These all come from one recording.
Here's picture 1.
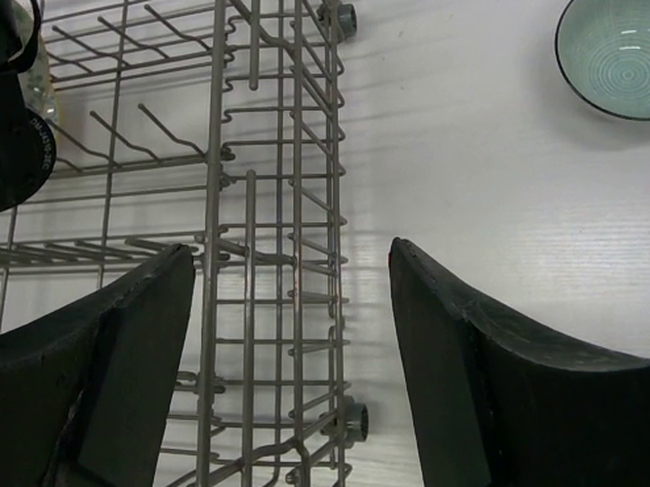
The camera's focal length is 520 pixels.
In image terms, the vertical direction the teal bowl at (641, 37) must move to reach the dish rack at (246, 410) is down.
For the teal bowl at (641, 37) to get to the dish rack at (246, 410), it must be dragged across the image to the left.
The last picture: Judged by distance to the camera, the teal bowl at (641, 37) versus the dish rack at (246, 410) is farther.
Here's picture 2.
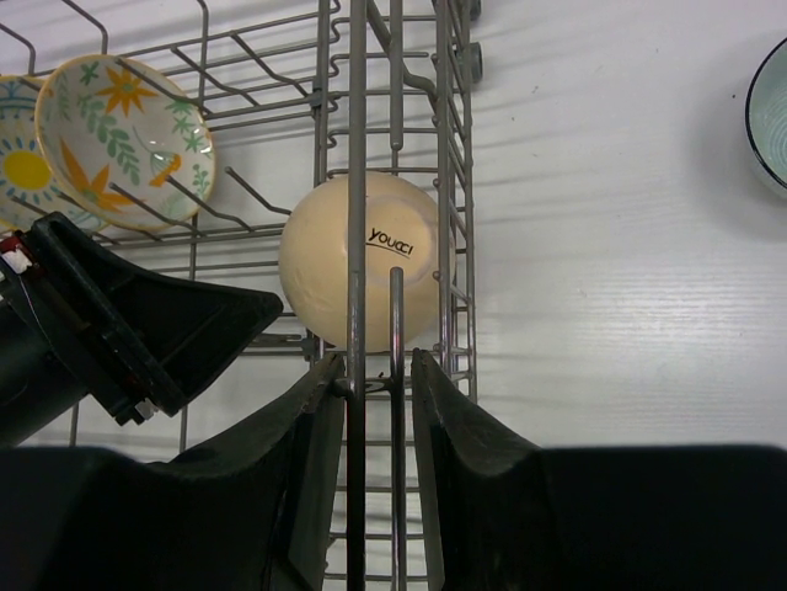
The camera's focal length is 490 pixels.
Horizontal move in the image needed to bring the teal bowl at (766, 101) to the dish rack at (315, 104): left.
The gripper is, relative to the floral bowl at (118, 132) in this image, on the right.
